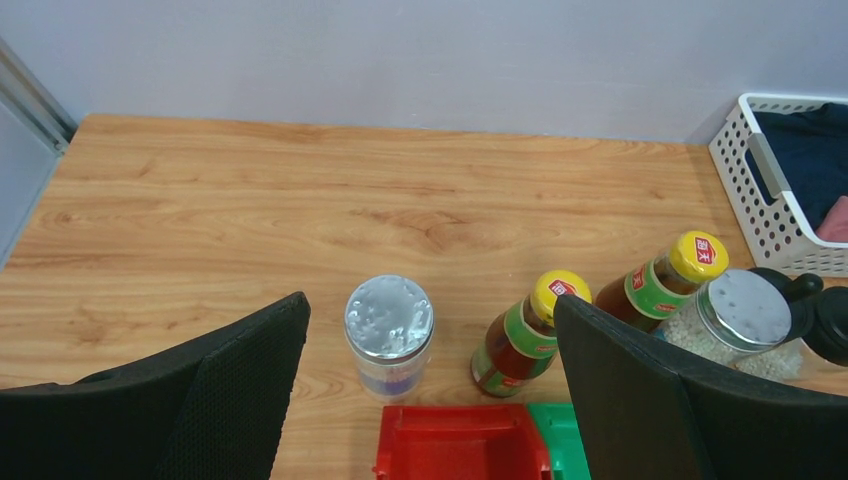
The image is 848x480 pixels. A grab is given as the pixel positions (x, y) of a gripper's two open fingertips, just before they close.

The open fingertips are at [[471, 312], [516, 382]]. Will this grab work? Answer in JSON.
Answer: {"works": false, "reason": "misses"}

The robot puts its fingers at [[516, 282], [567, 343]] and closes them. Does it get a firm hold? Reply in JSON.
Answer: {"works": true}

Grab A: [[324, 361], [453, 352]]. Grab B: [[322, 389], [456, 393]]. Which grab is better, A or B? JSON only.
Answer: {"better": "A", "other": "slips"}

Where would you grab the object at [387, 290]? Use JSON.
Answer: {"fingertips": [[332, 335], [445, 329]]}

